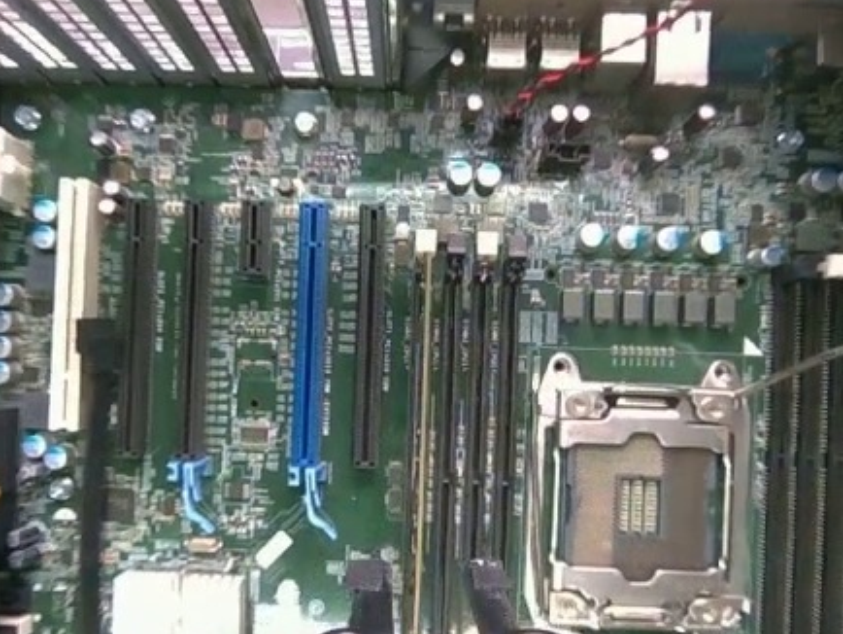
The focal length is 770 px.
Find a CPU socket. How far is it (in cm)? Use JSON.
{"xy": [640, 467], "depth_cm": 26.4}
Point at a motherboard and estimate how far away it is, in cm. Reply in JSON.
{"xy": [428, 331], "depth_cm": 26.6}
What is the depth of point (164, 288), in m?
0.27
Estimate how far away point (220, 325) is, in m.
0.27
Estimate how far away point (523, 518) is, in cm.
26.6
